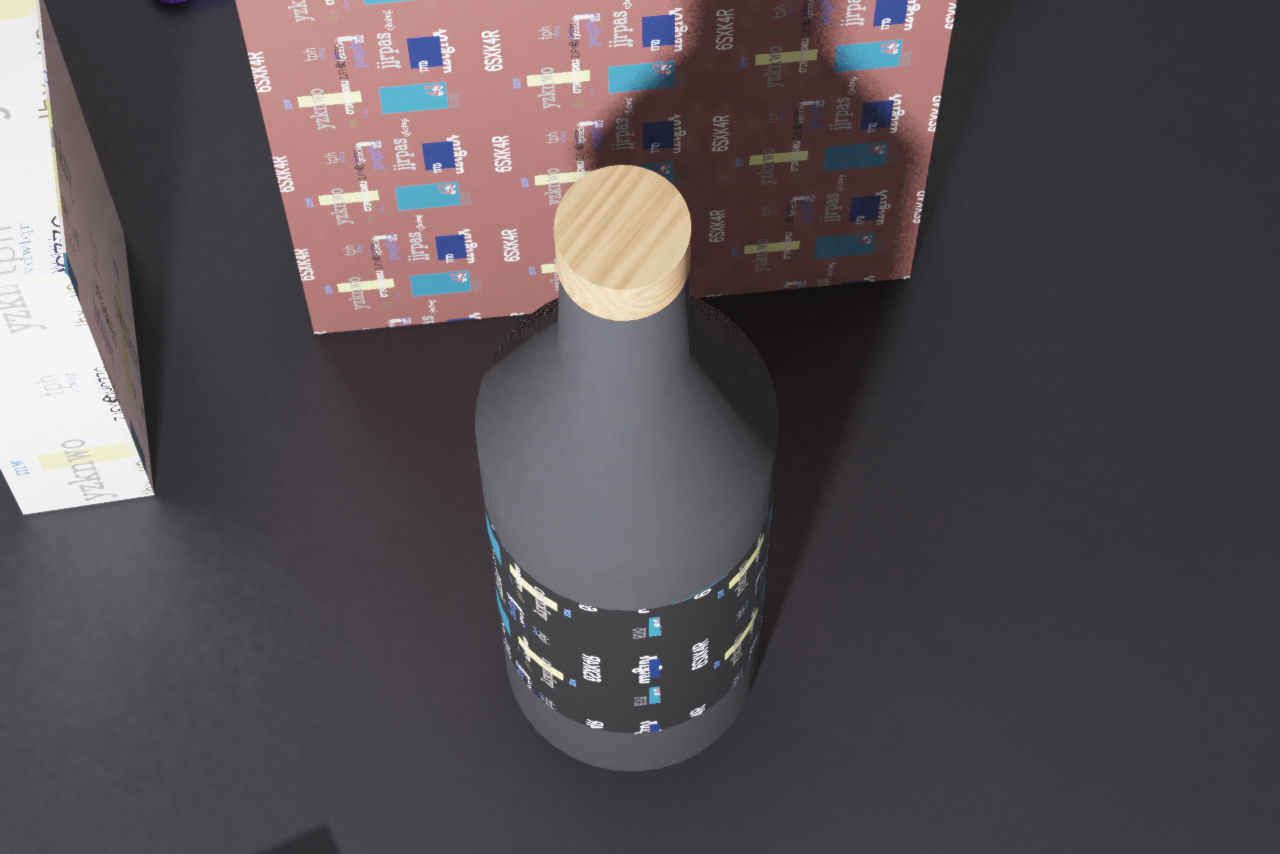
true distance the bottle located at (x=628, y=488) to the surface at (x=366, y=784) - 22.6 cm
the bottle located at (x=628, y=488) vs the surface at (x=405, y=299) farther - The surface at (x=405, y=299)
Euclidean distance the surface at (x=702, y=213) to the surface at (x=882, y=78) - 9.1 cm
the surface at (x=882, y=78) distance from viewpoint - 94.5 cm
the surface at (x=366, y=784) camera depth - 101.6 cm
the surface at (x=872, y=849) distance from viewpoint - 100.8 cm
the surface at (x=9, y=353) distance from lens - 93.6 cm
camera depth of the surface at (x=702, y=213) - 101.4 cm
